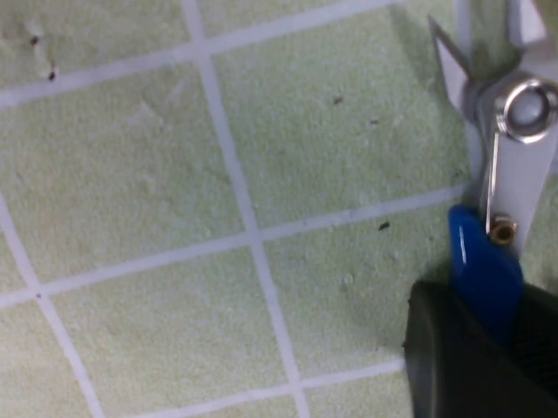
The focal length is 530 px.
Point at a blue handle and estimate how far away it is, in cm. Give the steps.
Position in the image: (484, 262)
Opposite edges: (458, 292), (509, 250)
Size in the image = √((509 − 458)² + (292 − 250)²) = 66 px
Actual size ≈ 1.3 cm
Distance from the camera = focal length × actual size / size in the image = 530 × 1.3 / 66 = 10.4 cm
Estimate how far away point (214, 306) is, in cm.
12.0
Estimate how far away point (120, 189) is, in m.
0.11
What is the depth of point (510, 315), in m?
0.11
